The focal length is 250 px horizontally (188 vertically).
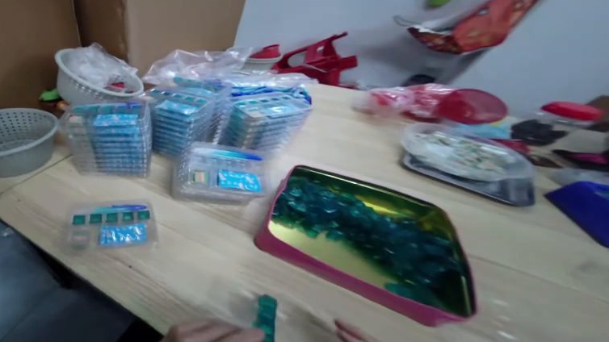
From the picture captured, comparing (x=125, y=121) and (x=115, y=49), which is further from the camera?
(x=115, y=49)

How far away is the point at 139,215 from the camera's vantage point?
394mm

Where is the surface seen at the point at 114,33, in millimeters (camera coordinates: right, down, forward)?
(-420, -473, 484)

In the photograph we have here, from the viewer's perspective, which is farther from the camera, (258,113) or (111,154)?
(258,113)

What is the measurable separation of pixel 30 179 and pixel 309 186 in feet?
1.909

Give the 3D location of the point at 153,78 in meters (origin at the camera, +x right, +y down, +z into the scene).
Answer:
(-0.372, -0.351, 0.625)

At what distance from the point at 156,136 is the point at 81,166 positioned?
0.612 feet

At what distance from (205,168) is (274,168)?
26.1 centimetres

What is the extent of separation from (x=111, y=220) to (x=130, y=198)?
0.237ft

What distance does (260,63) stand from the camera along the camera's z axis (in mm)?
1058

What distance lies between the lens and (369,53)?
7.330 feet

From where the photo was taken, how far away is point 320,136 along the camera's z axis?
2.908 feet

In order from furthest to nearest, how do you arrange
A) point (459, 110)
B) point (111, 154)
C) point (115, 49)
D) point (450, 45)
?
point (450, 45)
point (459, 110)
point (115, 49)
point (111, 154)

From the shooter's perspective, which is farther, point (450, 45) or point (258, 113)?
point (450, 45)

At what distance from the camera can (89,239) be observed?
1.062 ft

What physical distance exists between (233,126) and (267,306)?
393mm

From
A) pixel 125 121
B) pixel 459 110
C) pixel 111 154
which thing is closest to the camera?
pixel 125 121

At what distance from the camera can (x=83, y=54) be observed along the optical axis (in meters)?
0.369

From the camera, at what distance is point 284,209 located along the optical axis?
539 mm

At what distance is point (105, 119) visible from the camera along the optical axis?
13.15 inches

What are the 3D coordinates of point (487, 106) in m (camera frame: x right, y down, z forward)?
(0.481, -0.271, 1.158)

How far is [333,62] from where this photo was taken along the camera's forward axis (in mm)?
1736

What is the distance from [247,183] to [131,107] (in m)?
0.275
